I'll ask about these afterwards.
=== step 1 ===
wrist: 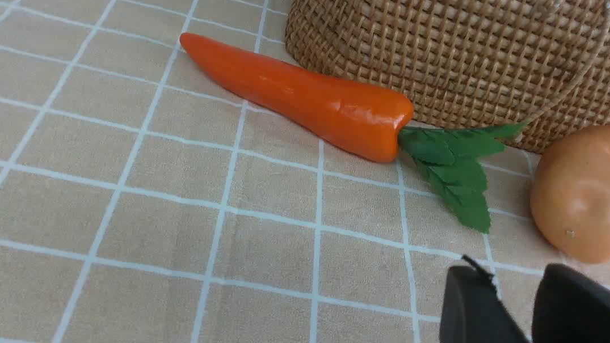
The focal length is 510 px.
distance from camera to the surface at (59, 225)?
0.222 metres.
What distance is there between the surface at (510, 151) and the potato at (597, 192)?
0.108 metres.
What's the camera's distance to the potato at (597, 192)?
0.269 metres.
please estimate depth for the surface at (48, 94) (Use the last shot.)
0.273 metres.
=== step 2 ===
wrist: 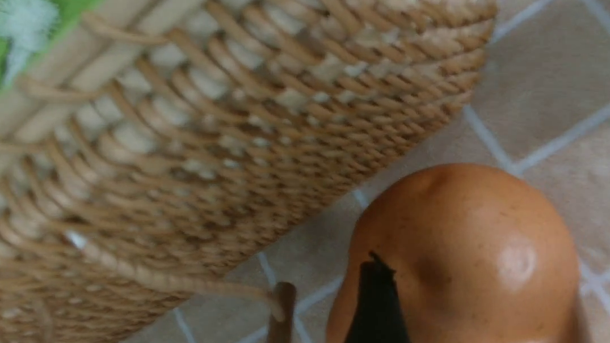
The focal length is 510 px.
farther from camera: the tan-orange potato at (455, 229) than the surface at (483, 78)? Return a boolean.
False
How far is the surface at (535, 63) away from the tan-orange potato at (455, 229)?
0.086 metres.
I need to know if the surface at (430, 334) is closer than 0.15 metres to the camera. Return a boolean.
True
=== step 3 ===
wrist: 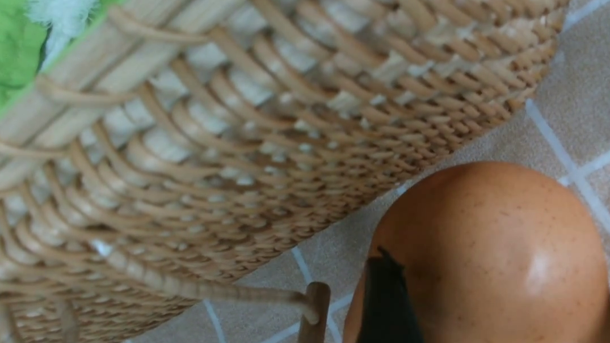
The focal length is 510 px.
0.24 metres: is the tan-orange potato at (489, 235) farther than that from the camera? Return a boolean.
False
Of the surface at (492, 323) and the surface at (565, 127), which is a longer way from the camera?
The surface at (565, 127).
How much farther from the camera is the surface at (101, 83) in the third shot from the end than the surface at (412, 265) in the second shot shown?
0.180 metres.
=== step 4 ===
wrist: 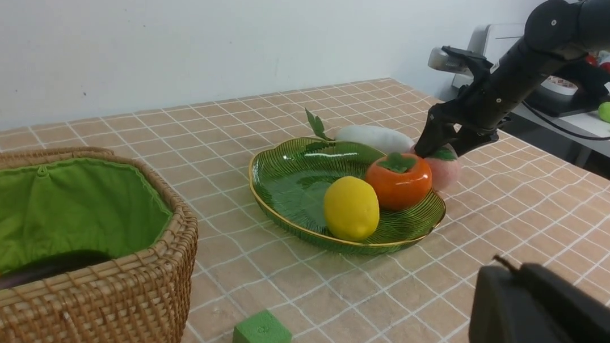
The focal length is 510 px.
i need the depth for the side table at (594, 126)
1.097 metres.
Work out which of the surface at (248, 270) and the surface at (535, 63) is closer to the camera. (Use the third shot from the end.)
The surface at (535, 63).
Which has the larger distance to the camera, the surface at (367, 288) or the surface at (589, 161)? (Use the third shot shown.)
The surface at (589, 161).
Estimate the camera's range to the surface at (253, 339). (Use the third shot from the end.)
0.195 metres.
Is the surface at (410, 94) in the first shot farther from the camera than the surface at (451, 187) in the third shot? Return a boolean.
True
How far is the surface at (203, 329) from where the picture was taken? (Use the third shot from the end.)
0.203 metres.
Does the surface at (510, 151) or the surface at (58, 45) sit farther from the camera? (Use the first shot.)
The surface at (510, 151).
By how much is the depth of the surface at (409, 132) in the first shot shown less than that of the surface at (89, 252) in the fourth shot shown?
0.123 metres.
